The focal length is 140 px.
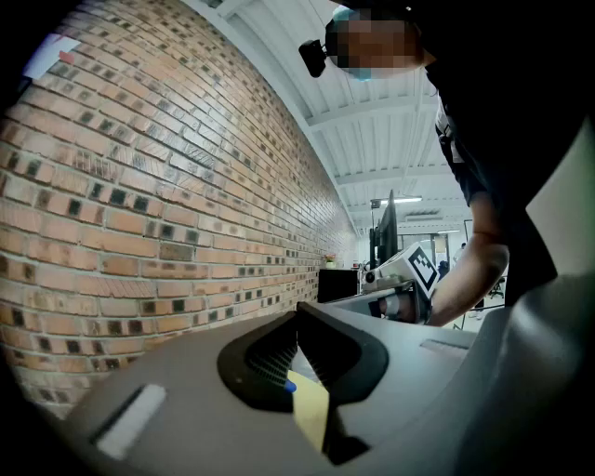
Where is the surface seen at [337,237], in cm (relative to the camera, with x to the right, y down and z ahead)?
(68.8, 3.1, 242.2)

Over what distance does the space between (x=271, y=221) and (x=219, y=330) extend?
0.791 meters

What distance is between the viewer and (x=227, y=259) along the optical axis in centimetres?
55.9

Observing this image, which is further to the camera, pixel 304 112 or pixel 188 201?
pixel 304 112

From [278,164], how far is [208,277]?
81.4cm

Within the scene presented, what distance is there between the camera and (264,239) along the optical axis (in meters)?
0.779

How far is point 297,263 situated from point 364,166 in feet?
7.611

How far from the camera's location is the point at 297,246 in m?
1.126

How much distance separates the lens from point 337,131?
161.6cm

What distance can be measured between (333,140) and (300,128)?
76.2cm

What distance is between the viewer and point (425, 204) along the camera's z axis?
3012 millimetres

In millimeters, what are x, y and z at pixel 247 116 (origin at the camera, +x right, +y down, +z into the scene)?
(-285, -677, 629)

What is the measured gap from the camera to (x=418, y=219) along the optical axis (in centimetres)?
336.2

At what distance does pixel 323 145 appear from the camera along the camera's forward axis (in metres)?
1.815

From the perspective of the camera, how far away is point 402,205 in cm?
324.2

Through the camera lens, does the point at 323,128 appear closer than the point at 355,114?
No

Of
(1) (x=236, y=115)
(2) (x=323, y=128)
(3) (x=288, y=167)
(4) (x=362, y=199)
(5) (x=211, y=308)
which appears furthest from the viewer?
(4) (x=362, y=199)

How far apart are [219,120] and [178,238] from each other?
21.60 inches

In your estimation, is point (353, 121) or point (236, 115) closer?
point (236, 115)

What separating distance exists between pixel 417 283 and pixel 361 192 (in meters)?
3.429

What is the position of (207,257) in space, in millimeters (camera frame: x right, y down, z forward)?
(-345, 82, 481)

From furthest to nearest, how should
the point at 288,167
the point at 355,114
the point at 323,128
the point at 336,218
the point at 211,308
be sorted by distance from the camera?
the point at 336,218
the point at 323,128
the point at 355,114
the point at 288,167
the point at 211,308

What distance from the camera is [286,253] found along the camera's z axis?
3.248 feet
